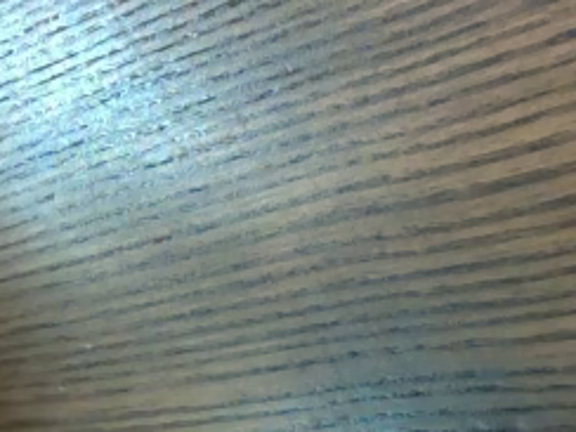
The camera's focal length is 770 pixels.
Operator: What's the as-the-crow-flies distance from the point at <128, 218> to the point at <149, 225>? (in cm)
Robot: 0.4 cm
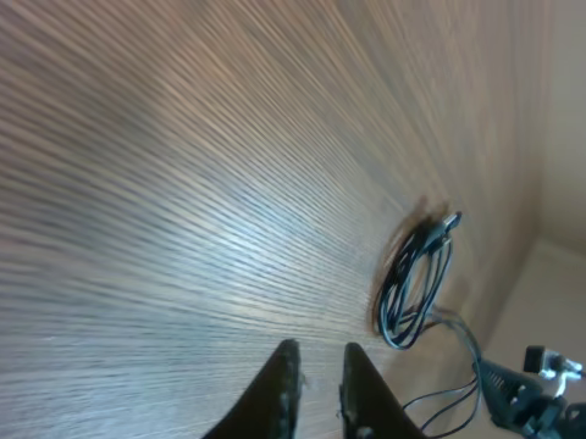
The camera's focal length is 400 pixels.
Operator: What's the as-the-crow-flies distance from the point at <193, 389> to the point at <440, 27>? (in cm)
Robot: 24.0 cm
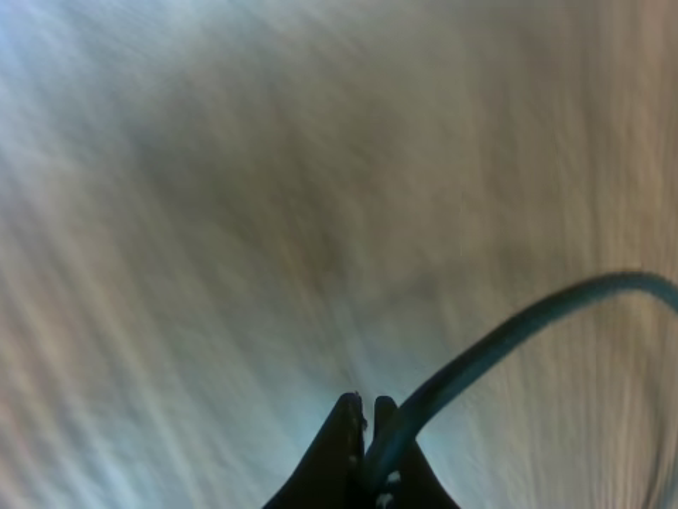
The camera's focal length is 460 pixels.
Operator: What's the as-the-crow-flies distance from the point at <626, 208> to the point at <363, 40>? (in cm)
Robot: 9.0 cm
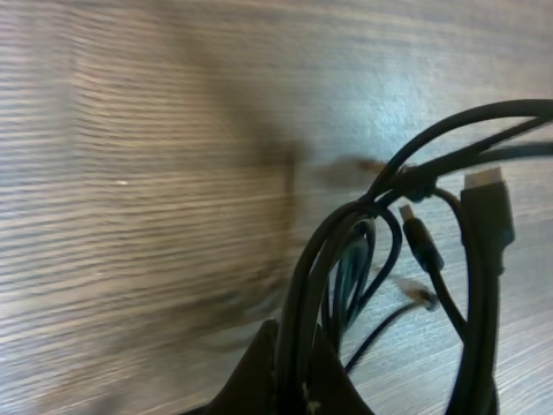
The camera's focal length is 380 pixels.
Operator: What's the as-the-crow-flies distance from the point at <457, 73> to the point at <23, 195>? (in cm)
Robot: 19.1 cm
